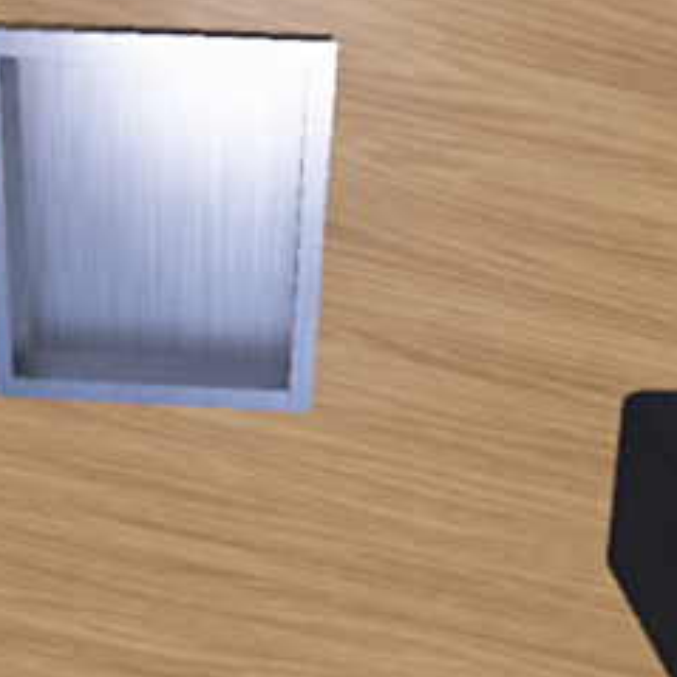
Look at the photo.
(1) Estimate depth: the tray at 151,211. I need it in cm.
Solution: 31.1 cm
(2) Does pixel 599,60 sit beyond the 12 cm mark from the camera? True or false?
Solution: true
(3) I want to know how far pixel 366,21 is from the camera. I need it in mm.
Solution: 291 mm
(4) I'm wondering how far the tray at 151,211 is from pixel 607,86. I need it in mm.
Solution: 159 mm
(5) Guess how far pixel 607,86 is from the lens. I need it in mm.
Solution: 305 mm
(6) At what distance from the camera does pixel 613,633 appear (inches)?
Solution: 15.8 in
